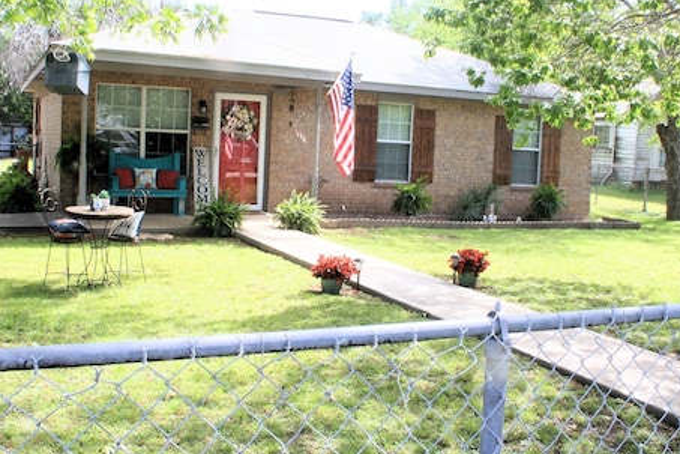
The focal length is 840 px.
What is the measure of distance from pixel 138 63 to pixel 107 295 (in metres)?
5.81

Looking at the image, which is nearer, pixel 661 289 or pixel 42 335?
pixel 42 335

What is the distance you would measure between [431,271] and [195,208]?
6.12 metres

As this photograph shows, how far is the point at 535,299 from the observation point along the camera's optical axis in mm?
9655

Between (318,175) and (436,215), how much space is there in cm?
300

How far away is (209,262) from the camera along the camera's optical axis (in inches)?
445

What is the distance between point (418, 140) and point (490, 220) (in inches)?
92.6

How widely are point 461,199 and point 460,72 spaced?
3037 millimetres

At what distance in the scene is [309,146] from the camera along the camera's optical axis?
56.4 ft

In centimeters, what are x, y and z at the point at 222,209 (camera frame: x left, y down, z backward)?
(196, -29, -1400)

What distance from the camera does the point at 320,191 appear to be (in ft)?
57.5

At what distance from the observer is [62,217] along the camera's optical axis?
14.7 m

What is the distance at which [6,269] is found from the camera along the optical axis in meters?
10.2

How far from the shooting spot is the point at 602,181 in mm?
33141

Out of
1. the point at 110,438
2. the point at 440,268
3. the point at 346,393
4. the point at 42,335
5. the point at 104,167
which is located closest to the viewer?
the point at 110,438

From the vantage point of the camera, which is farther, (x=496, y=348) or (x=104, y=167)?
(x=104, y=167)

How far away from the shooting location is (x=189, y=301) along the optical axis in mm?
8620

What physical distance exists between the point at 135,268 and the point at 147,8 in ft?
10.7

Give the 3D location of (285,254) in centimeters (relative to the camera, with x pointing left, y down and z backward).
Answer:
(77, 39, -1189)

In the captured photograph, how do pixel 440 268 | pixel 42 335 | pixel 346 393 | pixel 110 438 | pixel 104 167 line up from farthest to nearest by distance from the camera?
pixel 104 167, pixel 440 268, pixel 42 335, pixel 346 393, pixel 110 438

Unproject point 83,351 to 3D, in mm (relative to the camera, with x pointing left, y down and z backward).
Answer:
(556, 268, -1813)

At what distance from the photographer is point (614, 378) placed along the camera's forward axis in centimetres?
608

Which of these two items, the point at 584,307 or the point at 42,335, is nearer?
the point at 42,335
